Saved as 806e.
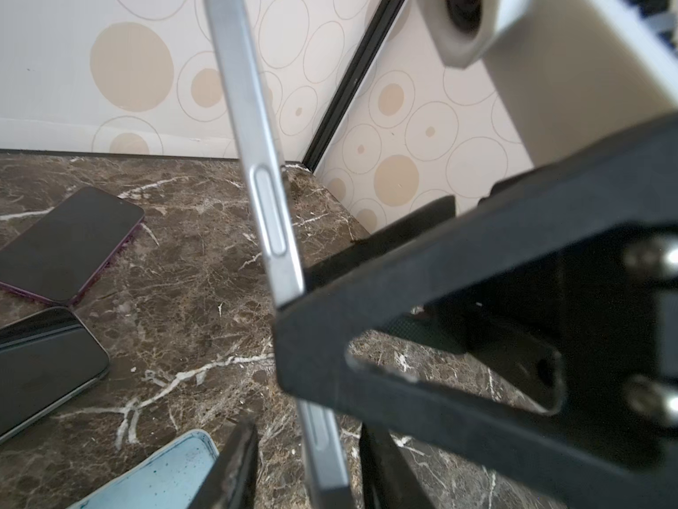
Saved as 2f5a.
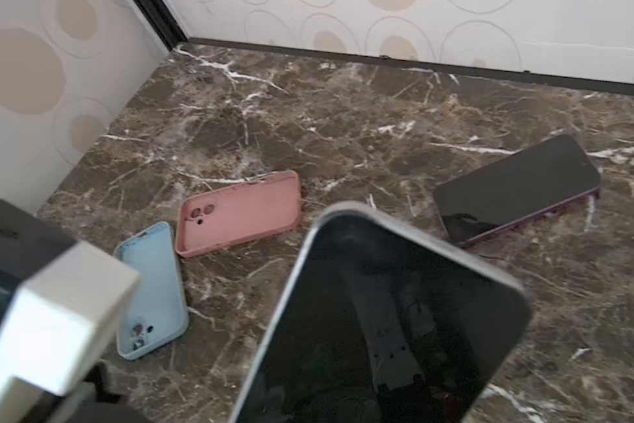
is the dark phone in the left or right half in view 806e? left
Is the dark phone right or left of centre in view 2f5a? right
